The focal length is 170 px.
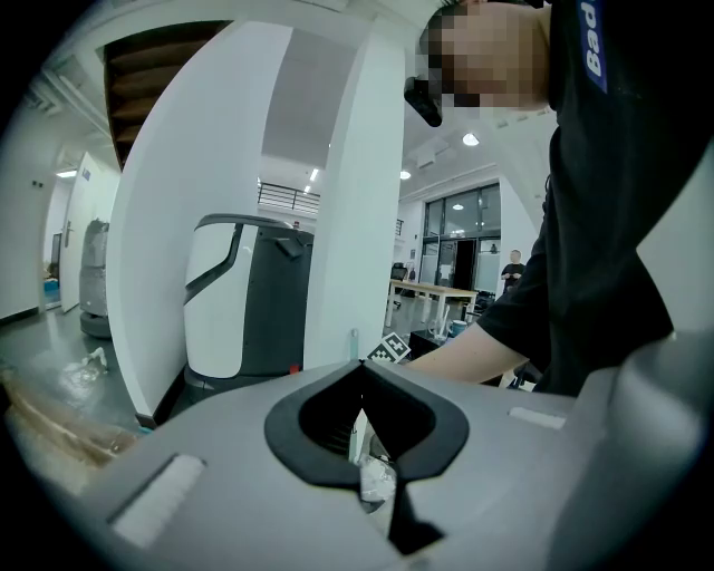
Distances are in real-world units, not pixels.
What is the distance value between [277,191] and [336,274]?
20.951 feet

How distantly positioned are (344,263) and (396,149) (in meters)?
0.427

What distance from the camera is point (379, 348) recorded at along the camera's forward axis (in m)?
0.372

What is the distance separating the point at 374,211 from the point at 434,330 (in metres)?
0.679

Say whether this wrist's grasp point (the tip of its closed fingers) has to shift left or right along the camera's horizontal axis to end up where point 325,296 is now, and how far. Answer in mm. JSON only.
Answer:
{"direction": "left", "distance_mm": 97}

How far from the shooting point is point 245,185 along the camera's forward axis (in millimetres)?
1953

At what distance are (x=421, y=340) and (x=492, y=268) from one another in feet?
17.910

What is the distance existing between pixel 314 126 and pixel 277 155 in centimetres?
209.1

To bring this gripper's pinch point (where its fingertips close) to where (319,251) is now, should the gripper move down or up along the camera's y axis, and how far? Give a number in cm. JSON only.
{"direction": "up", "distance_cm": 13.5}

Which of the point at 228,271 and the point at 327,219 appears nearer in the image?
the point at 327,219

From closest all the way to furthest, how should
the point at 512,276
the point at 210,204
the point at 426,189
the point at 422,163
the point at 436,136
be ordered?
the point at 210,204, the point at 512,276, the point at 436,136, the point at 422,163, the point at 426,189

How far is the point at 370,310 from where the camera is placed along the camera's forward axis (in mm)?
495

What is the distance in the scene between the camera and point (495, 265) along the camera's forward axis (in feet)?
14.558

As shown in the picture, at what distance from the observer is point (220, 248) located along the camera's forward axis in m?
0.633

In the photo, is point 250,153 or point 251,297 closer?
point 251,297

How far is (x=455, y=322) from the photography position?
800 millimetres

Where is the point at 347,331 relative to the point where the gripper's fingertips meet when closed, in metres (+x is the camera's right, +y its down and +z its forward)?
(-0.042, 0.097, 0.359)

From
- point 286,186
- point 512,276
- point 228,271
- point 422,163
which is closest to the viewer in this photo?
point 228,271

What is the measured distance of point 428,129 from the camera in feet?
11.833

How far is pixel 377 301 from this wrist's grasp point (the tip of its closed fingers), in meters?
0.394

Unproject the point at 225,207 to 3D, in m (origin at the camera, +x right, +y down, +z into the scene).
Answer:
(-1.364, -0.733, 1.376)

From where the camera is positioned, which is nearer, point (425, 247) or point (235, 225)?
point (235, 225)

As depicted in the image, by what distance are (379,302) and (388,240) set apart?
192 millimetres

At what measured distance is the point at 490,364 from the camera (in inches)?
10.54

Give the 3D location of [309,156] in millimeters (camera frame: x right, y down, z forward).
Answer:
(-1795, -4442, 5144)

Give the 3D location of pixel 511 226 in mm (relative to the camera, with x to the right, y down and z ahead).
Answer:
(4385, -1518, 3745)

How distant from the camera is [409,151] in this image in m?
4.669
